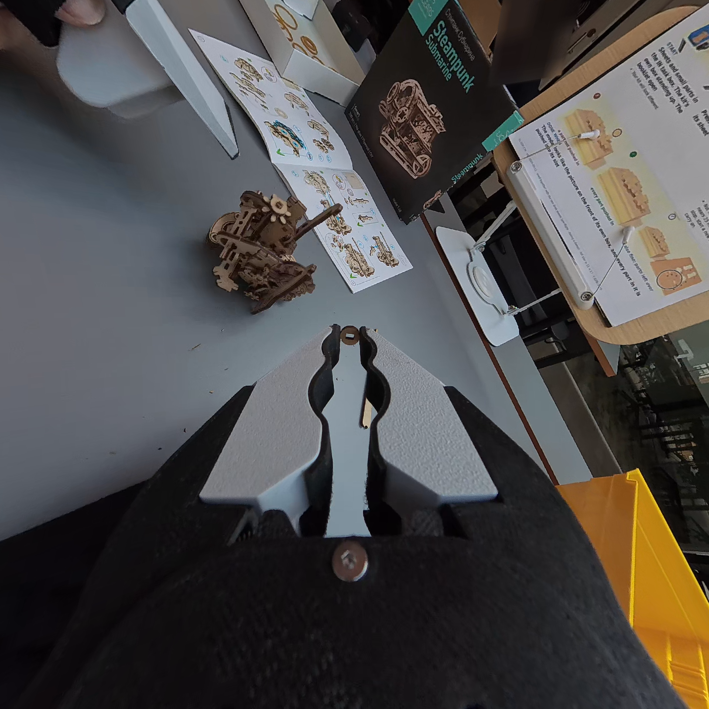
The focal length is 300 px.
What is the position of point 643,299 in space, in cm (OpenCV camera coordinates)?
(34.4, -6.6, 35.3)

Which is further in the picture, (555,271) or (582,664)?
(555,271)

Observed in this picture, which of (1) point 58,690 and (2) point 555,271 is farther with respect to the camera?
(2) point 555,271

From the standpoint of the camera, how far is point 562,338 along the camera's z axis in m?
1.298

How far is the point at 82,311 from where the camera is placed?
15.7 cm

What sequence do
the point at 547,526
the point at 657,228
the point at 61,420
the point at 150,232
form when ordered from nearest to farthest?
the point at 547,526 → the point at 61,420 → the point at 150,232 → the point at 657,228

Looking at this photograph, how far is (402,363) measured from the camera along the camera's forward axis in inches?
4.21

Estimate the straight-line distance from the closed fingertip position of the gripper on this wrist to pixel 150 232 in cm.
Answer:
15.4

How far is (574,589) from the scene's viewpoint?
0.164ft

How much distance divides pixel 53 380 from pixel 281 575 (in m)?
0.161

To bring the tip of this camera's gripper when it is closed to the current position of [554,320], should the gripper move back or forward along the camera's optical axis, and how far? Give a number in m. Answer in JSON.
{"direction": "forward", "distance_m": 1.070}

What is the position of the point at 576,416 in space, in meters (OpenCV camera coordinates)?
(2.352, 0.659, 3.149)

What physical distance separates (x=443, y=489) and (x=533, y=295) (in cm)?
144.2

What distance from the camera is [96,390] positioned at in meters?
0.149

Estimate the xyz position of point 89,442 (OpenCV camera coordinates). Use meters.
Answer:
(-0.125, 0.042, 0.140)

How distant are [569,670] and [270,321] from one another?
0.222 metres

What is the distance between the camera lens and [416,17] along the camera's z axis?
348 mm

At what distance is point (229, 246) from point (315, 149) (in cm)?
23.7

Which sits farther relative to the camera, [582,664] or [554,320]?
[554,320]

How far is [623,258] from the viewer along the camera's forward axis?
35.9cm

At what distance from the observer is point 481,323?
474 millimetres

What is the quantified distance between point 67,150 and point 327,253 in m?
0.191

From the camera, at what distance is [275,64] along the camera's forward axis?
36.7cm

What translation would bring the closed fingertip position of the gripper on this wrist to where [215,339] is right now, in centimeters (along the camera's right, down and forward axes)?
(-9.0, 0.4, 4.4)

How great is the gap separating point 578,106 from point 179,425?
552 mm

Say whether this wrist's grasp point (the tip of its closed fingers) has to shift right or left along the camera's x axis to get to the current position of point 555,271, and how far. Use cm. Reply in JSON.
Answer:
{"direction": "right", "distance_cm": 26.9}

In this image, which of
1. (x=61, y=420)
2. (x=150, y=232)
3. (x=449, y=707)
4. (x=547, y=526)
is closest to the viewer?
(x=449, y=707)
